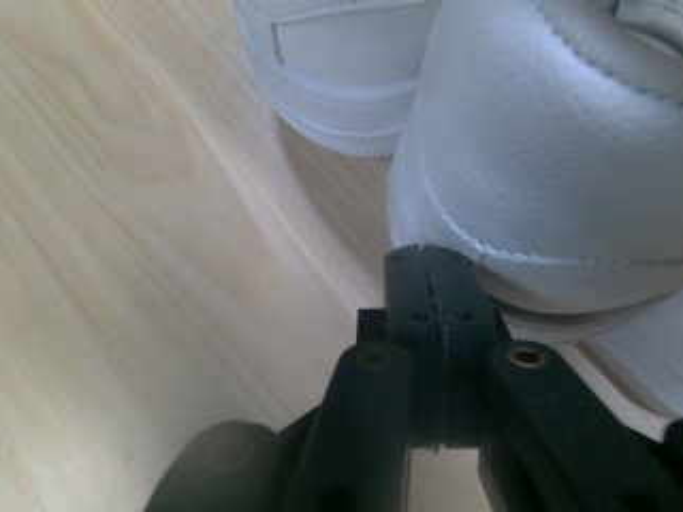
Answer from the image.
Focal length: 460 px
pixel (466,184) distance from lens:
93 millimeters
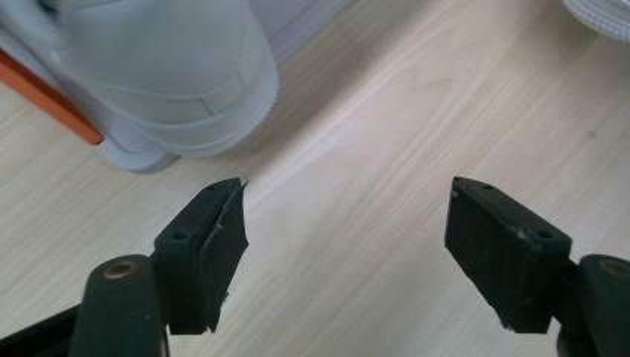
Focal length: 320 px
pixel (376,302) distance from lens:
178 millimeters
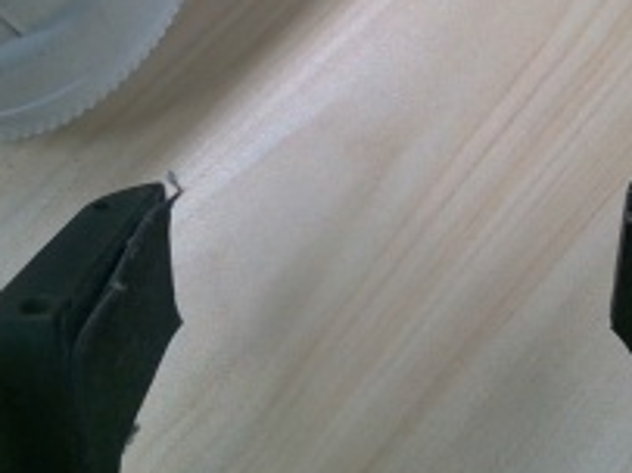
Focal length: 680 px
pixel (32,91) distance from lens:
128 millimeters
